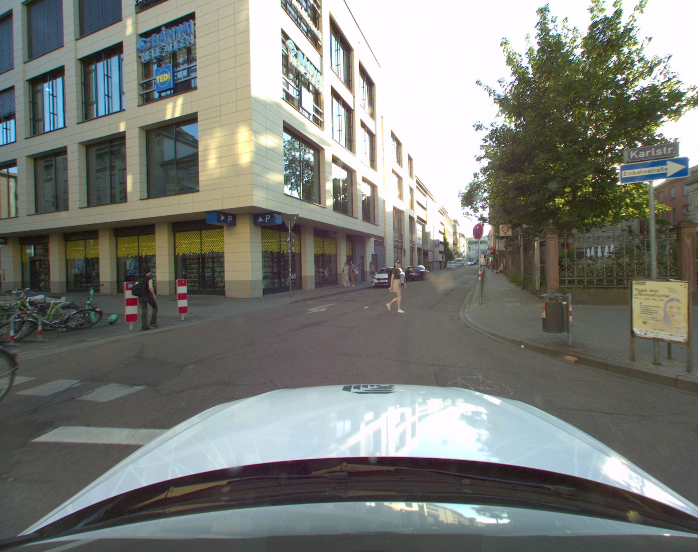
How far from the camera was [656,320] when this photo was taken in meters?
7.42

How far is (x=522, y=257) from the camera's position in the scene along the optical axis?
63.0ft

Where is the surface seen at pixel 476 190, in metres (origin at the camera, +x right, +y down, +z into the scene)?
(4.92, -3.23, 11.79)

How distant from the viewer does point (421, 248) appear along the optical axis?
2012 inches

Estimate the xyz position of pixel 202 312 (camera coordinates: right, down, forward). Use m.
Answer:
(-5.11, 1.27, 11.49)

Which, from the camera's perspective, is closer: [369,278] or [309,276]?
[309,276]

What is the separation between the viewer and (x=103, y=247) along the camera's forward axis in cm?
1868

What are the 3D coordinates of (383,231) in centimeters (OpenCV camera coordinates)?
(310, -386, 2773)

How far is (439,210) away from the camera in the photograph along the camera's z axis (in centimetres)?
7301

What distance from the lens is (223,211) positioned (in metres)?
13.3

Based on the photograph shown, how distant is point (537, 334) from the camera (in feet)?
22.9

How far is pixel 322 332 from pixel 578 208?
385 inches

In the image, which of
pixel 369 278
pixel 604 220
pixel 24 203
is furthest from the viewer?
pixel 369 278

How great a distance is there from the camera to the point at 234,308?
12.6 metres

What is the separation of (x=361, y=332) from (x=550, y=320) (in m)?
4.00

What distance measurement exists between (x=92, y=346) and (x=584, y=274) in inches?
549

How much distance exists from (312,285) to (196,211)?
25.2 ft

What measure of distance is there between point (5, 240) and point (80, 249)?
23.6ft

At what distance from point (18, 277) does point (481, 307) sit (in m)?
29.5

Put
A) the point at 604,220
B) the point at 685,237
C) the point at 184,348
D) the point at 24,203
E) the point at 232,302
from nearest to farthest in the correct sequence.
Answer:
the point at 184,348, the point at 685,237, the point at 604,220, the point at 232,302, the point at 24,203

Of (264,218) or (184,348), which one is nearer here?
(184,348)

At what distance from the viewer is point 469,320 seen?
9.21 metres

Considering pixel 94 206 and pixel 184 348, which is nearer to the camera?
pixel 184 348
